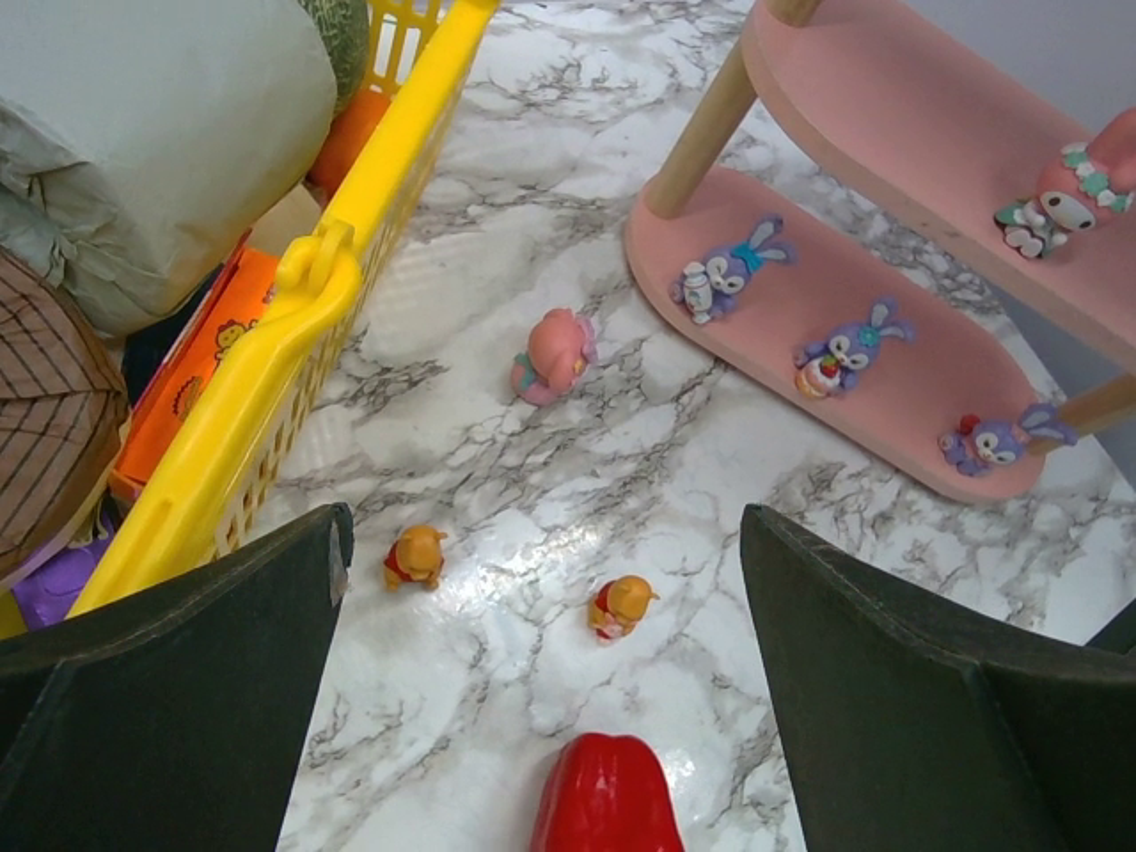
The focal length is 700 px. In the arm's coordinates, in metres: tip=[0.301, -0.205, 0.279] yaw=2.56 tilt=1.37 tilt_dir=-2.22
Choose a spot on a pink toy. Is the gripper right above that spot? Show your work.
Pink toy: at (561, 341)
Where the gripper would land: (404, 684)
Error right in the image ≈ 0.066 m
Error up in the image ≈ 0.194 m
Image right, in the arm's axes = (cos(yaw), sin(yaw)) = (cos(2.56), sin(2.56)) = (-0.836, 0.549)
Image up, in the arm's axes = (-sin(yaw), cos(yaw)) = (-0.549, -0.836)
Move = error right × image right + error up × image up = 0.066 × (-0.836, 0.549) + 0.194 × (-0.549, -0.836) = (-0.162, -0.126) m
Goal = tip + move = (0.301, -0.205) + (-0.162, -0.126) = (0.139, -0.331) m
Distance to move = √((-0.162)² + (-0.126)²) = 0.205 m
Lined up (within 0.02 m)? 0.205 ≥ 0.02, so no
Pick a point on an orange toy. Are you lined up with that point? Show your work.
Orange toy: at (416, 560)
Where the gripper would land: (404, 684)
Error right in the image ≈ -0.004 m
Error up in the image ≈ 0.055 m
Image right, in the arm's axes = (cos(yaw), sin(yaw)) = (cos(2.56), sin(2.56)) = (-0.836, 0.549)
Image up, in the arm's axes = (-sin(yaw), cos(yaw)) = (-0.549, -0.836)
Move = error right × image right + error up × image up = -0.004 × (-0.836, 0.549) + 0.055 × (-0.549, -0.836) = (-0.027, -0.048) m
Goal = tip + move = (0.301, -0.205) + (-0.027, -0.048) = (0.274, -0.253) m
Distance to move = √((-0.027)² + (-0.048)²) = 0.055 m
Lined up (within 0.02 m)? 0.055 ≥ 0.02, so no
